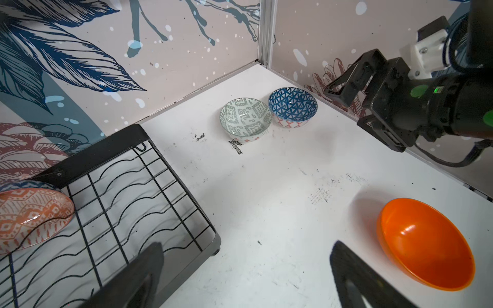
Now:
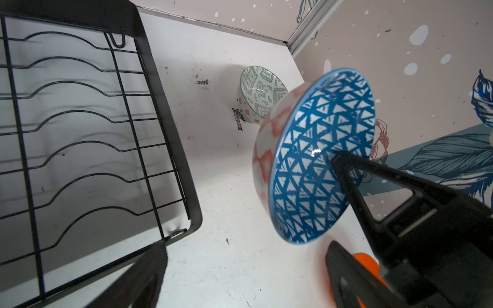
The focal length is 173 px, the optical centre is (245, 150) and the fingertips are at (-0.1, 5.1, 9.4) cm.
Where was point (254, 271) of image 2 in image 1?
[292, 258]
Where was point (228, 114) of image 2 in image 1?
[227, 147]
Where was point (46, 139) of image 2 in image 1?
[125, 226]
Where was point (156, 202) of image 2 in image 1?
[193, 234]
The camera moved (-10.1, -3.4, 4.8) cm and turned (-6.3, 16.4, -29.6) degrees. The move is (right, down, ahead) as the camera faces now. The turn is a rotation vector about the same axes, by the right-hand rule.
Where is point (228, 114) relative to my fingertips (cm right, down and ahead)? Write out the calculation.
Match in image 1: (227, 147)
Lens distortion: small
With the camera's turn undone = (227, 147) rotated by (6.3, -16.4, 29.6) degrees = (185, 105)
Shift in x = 185 - 228 = -43 px
Pixels from centre = 185 - 245 = -60 px
Depth = (focal length × move right - pixels from centre × move ahead) / shift = (173 × (-10.1) - (-60) × 4.8) / (-43) = (-1747.3 - (-288)) / (-43) = -1459.3 / (-43) = 33.9 cm
Right of the camera ≈ -3.4 cm
Down from the camera ≈ -6.6 cm
Offset = (right, down, depth) - fingertips = (-3.4, -6.6, 33.9) - (-0.1, 5.1, 9.4) = (-3.3, -11.7, 24.5) cm
If I closed now, would that point be between the fingertips? no
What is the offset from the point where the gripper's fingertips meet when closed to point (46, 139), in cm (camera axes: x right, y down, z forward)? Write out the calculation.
Match in image 1: (125, 226)
Lens distortion: small, but non-square pixels can throw off triangulation
Depth by eye ≈ 18.4 cm
Right of the camera ≈ -21.2 cm
Down from the camera ≈ -1.0 cm
Offset = (right, down, depth) - fingertips = (-21.2, -1.0, 18.4) - (-0.1, 5.1, 9.4) = (-21.1, -6.1, 9.0) cm
If I closed now, would that point be between the fingertips? no
